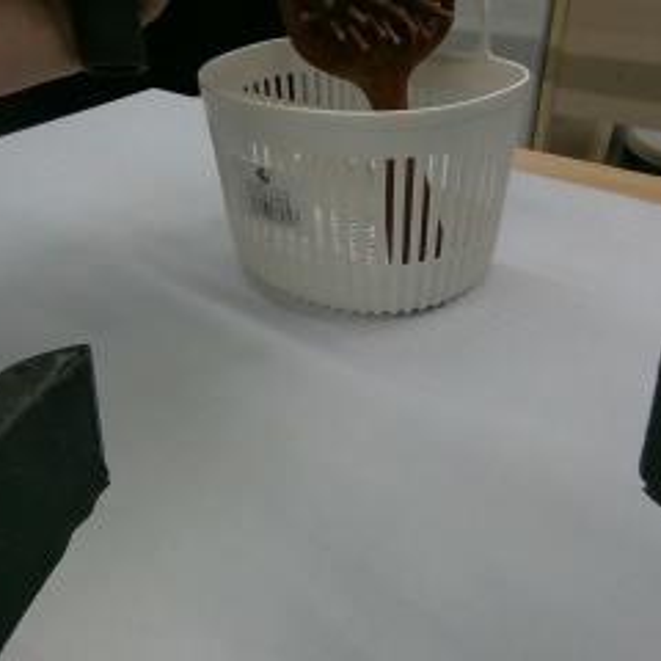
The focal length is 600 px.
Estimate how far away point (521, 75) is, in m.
0.266
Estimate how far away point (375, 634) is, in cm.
17.0
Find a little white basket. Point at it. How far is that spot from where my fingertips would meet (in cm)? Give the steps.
Where the fingertips would meet: pixel (365, 365), depth ≈ 11.2 cm
Little white basket: pixel (345, 177), depth ≈ 24.8 cm
Ahead = object depth - fingertip depth = 24.8 - 11.2 = 13.6 cm
Right of the fingertips ≈ 0.3 cm
Down from the fingertips ≈ -7.0 cm
Total distance = √(ahead² + right² + down²) = √(13.6² + 0.3² + (-7.0)²) = 15.3 cm
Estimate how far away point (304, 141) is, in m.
0.240
